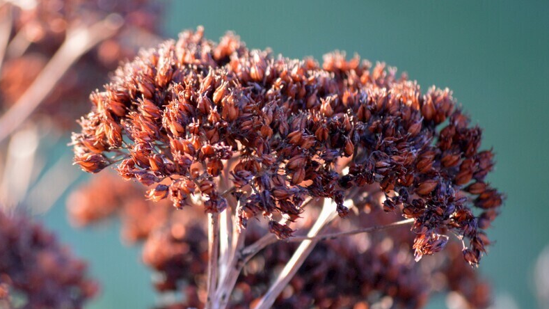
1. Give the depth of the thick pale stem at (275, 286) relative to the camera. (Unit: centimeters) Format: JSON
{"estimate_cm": 18.3}
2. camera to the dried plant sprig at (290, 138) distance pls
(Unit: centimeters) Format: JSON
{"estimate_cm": 16.4}
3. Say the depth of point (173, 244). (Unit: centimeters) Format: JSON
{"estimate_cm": 22.1}
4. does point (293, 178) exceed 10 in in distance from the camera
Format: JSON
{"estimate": false}
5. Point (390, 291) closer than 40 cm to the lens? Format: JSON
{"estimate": true}
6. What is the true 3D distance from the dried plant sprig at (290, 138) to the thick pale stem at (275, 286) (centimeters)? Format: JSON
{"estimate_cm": 3.4}
